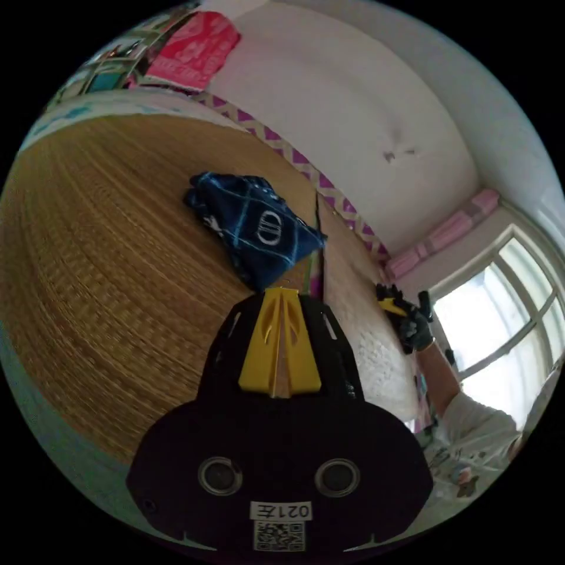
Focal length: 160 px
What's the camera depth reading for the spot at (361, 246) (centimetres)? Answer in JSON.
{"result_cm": 193.3}
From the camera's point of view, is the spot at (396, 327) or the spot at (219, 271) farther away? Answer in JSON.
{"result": "spot at (396, 327)"}
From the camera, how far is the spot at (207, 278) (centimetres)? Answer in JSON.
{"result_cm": 28.4}
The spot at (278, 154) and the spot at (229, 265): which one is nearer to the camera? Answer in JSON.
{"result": "spot at (229, 265)"}
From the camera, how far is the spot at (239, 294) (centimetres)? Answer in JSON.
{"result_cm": 31.5}
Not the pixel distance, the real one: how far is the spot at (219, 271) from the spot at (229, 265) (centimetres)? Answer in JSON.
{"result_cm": 3.3}
